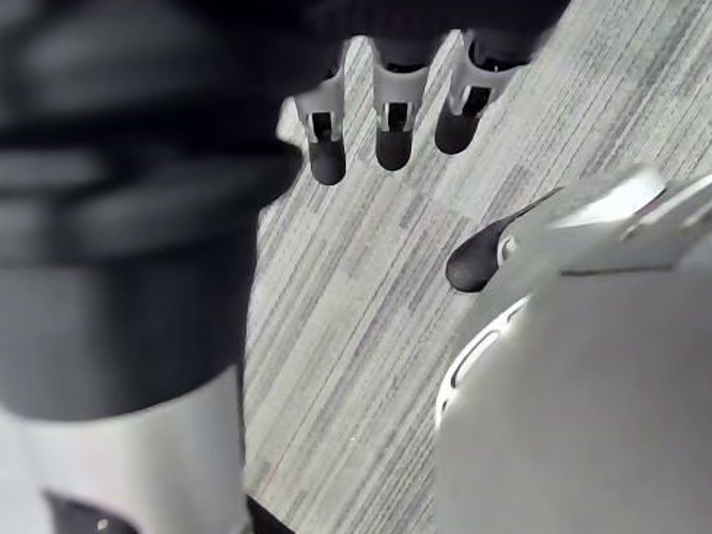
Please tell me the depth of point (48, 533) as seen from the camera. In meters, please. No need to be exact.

Around 0.53 m.

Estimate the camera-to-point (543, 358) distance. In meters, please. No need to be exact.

Around 0.13 m.

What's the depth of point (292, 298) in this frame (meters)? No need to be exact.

Around 0.71 m.

